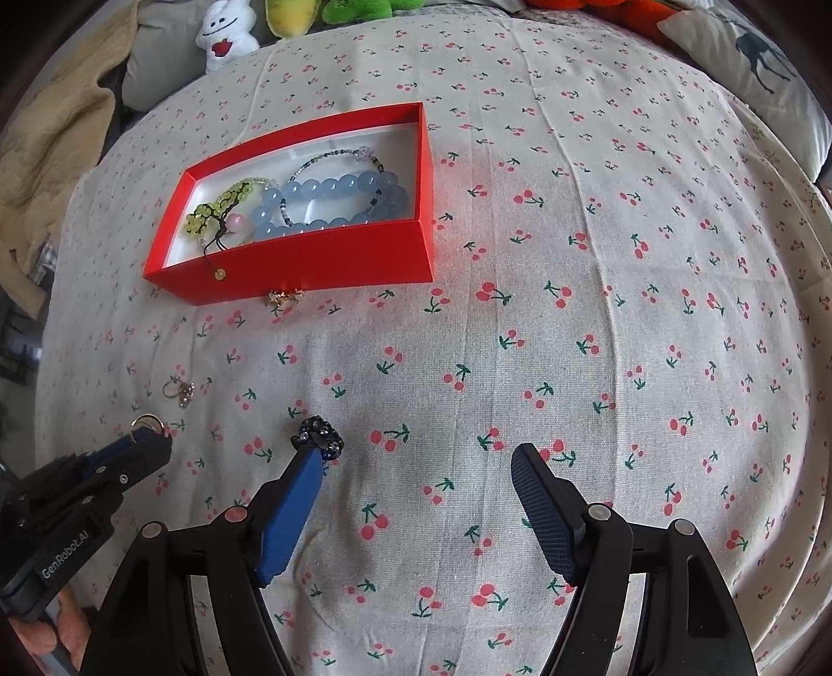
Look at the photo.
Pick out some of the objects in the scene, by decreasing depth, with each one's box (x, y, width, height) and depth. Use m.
gold hair clip: [267, 290, 36, 18]; 0.178 m
black beaded ring: [290, 415, 54, 47]; 0.147 m
red box: [144, 102, 289, 203]; 0.139 m

